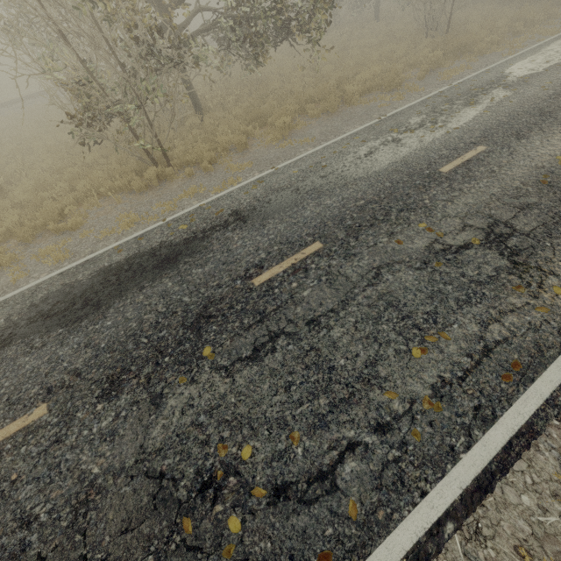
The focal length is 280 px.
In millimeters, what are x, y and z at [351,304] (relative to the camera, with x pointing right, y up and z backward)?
(1084, -370, -4309)

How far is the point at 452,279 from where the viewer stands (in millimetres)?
4340

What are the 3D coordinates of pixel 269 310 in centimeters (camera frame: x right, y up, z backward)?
(-18, -48, -448)

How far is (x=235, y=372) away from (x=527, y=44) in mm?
17958

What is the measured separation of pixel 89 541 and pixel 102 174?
10344 mm

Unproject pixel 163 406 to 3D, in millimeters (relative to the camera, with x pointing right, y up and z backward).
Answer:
(-1550, -1666, -3715)

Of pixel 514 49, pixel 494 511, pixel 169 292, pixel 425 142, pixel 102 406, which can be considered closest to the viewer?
pixel 494 511

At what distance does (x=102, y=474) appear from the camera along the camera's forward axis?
10.8 feet

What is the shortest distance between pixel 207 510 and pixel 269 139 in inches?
391

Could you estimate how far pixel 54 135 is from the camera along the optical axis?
14828mm

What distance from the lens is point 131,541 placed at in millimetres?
2848

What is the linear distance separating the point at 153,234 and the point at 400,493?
21.8 ft

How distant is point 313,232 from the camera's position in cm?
561

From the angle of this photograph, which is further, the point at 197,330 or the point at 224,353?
the point at 197,330

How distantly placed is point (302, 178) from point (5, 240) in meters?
8.94

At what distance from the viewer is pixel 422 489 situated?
2793 millimetres

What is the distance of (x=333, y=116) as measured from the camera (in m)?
10.5

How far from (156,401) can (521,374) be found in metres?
4.59

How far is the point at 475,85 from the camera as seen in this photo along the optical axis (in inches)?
379

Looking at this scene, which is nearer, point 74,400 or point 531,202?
point 74,400

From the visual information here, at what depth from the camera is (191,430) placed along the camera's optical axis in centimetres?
345

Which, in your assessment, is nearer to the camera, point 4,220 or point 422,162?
point 422,162

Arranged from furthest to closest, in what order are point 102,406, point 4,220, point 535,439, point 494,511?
1. point 4,220
2. point 102,406
3. point 535,439
4. point 494,511
